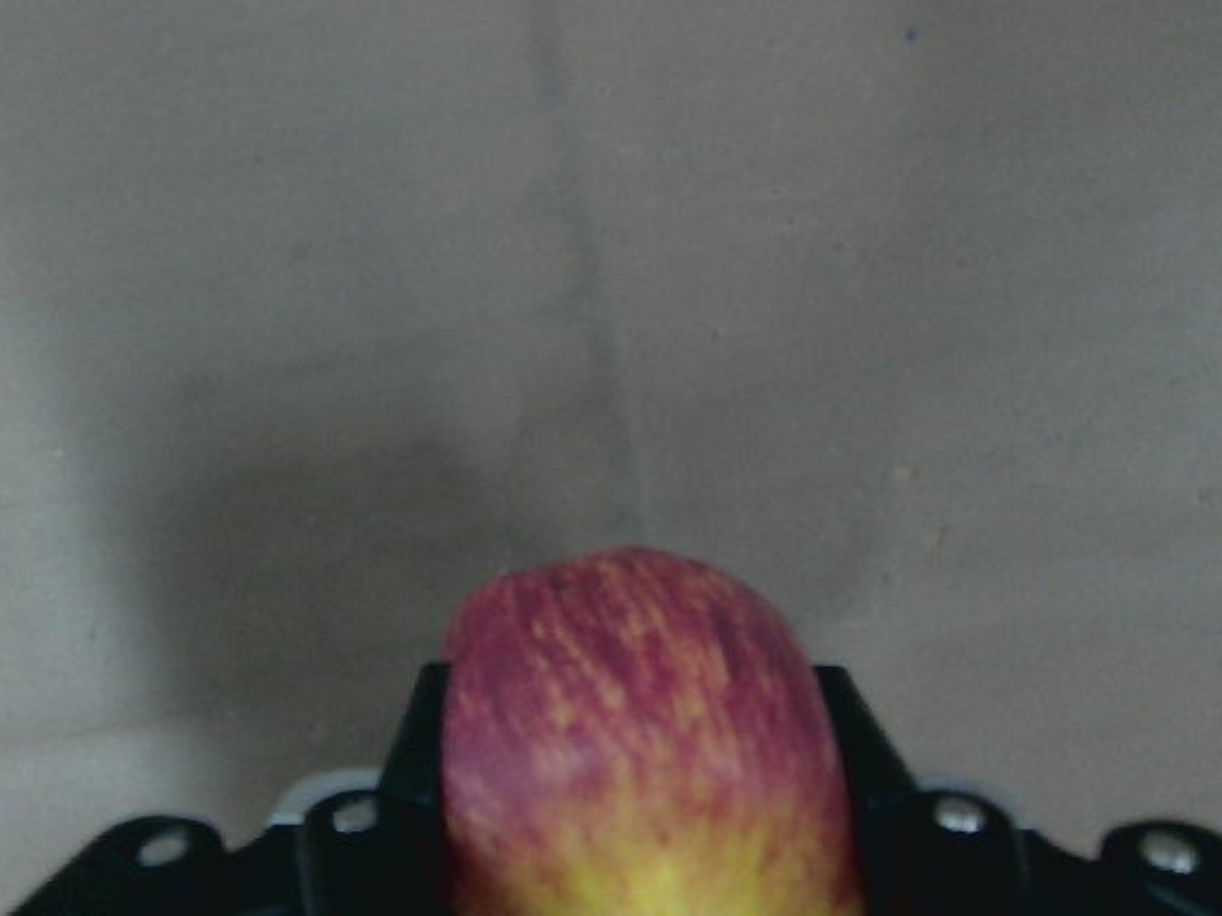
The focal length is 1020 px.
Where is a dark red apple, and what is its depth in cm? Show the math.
Location: (641, 762)
Edges: (443, 732), (832, 732)
Apparent size = 832 - 443 = 389 px
Physical size ≈ 4.7 cm
Distance from the camera = focal length × physical size / apparent size = 1020 × 4.7 / 389 = 12.3 cm
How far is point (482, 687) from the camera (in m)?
0.126
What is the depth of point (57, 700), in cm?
21.0
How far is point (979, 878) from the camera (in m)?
0.100
